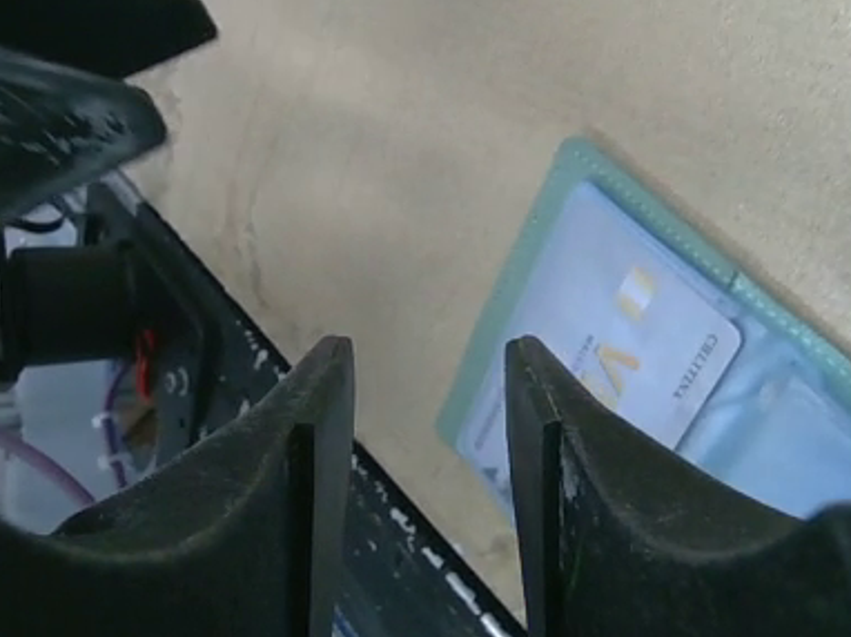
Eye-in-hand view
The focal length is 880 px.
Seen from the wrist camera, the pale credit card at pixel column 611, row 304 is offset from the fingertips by 0.044m to the right.
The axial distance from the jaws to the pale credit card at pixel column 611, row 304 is 0.043m.
